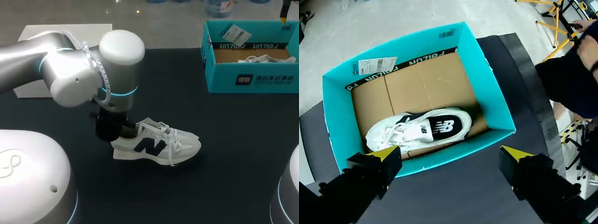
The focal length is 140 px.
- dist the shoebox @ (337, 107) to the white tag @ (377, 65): 17 centimetres
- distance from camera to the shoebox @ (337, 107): 29 centimetres
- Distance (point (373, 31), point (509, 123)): 171 centimetres
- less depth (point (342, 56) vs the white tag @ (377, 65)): the white tag @ (377, 65)
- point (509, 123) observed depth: 27 centimetres
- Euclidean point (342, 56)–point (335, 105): 147 centimetres
